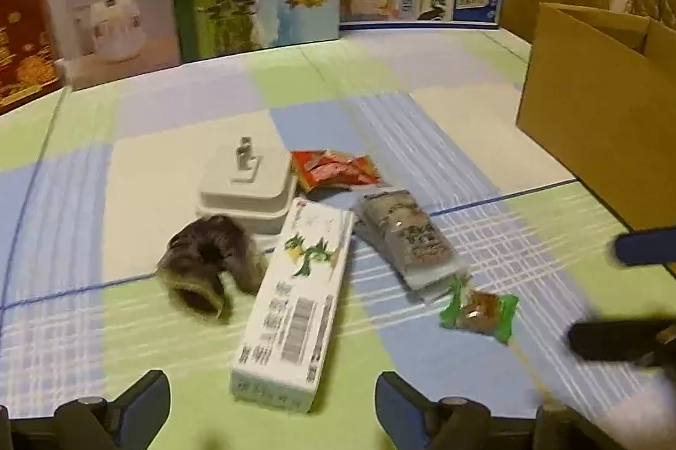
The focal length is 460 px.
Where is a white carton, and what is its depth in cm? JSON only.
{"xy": [277, 364], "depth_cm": 20.0}
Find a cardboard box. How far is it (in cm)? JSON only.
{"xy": [654, 124], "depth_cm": 23.3}
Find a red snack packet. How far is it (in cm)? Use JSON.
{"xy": [322, 166], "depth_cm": 31.1}
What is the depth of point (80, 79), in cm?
46.3
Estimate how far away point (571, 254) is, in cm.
27.5
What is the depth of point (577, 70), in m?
0.289
